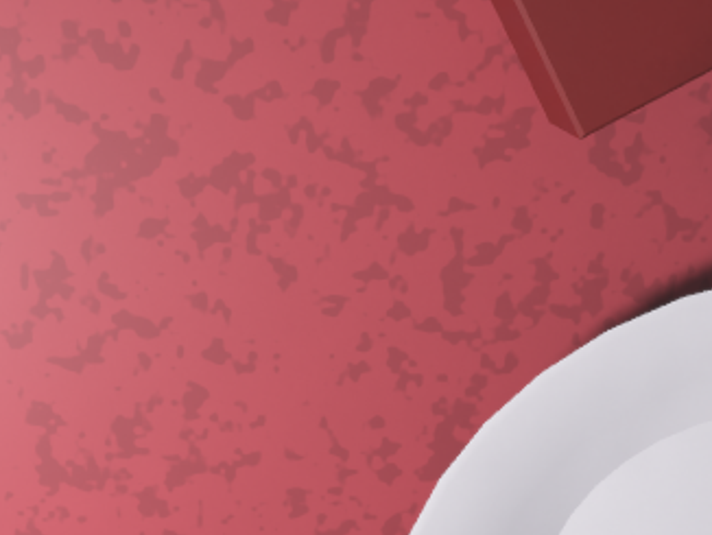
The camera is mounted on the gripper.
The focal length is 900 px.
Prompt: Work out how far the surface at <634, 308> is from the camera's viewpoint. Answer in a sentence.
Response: It's 25.5 cm away.

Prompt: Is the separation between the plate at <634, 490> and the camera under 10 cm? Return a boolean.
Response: false

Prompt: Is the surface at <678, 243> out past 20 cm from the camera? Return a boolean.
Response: true

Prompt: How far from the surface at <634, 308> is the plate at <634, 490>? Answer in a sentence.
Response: The distance is about 5.4 cm.

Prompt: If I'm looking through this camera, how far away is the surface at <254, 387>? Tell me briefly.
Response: Estimated at 25.6 cm.

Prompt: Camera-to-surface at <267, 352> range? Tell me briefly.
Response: Looks like 25.3 cm.

